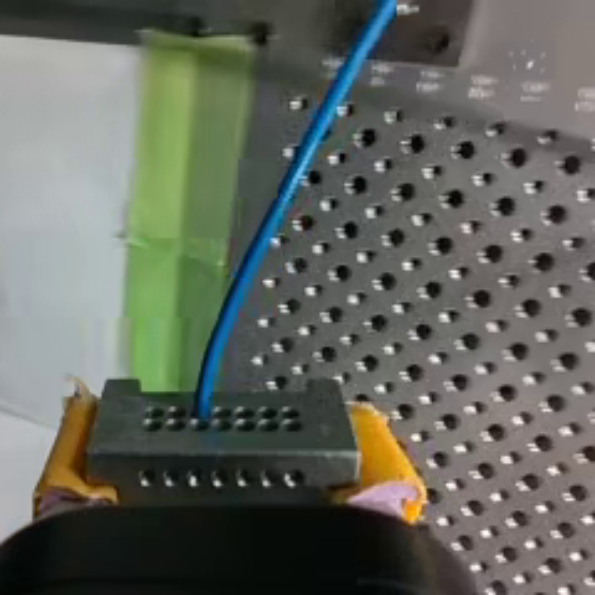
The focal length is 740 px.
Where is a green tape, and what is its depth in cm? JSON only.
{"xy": [194, 68], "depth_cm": 32.8}
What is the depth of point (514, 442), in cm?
33.6
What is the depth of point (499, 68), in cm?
29.2
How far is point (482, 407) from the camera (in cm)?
33.8
